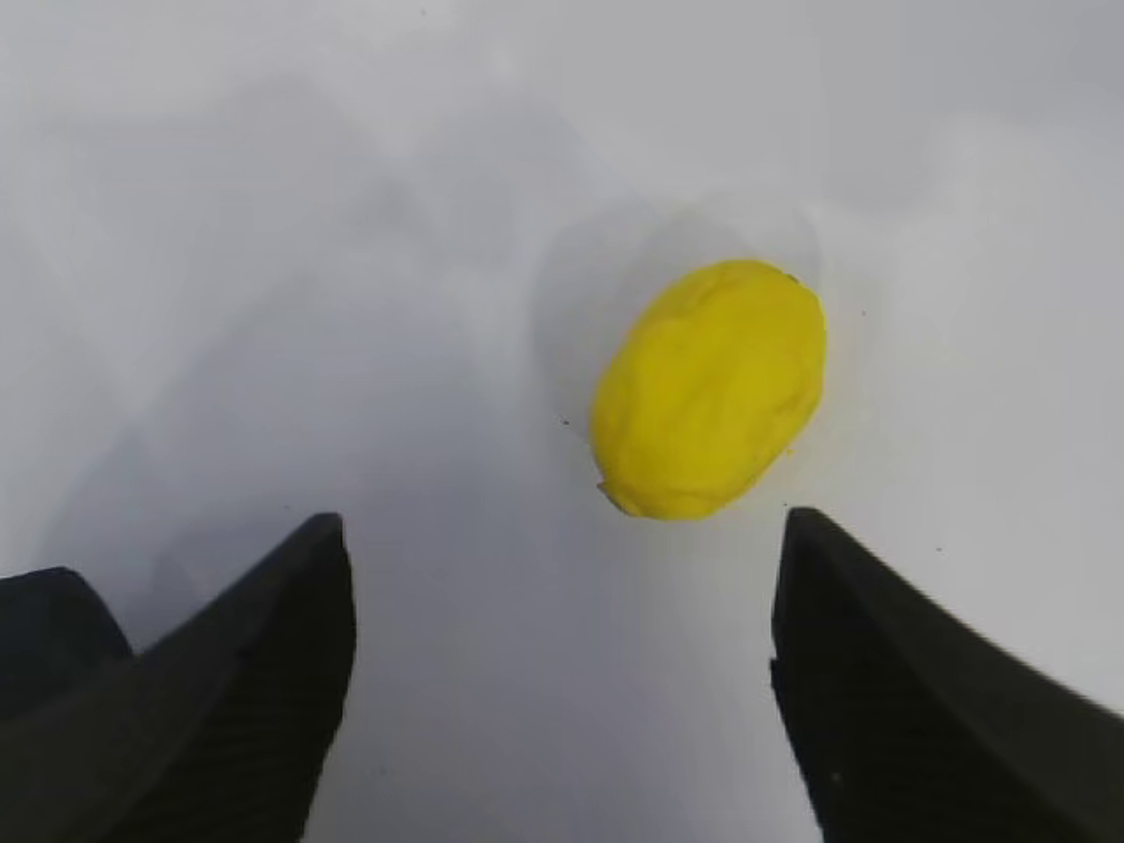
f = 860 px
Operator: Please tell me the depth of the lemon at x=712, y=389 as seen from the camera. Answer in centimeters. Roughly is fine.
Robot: 20 centimeters, roughly.
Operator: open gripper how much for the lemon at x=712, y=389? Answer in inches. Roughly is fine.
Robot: Around 2 inches, I'd say.
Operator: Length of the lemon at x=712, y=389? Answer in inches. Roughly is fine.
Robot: Roughly 3 inches.
